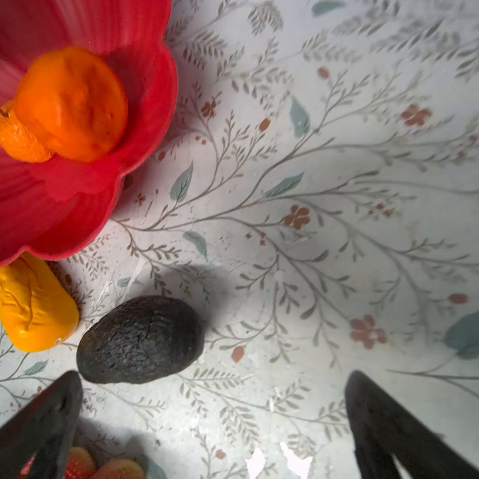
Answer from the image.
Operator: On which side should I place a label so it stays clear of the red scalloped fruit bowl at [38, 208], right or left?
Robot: Right.
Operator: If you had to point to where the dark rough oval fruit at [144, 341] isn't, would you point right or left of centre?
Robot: Right.
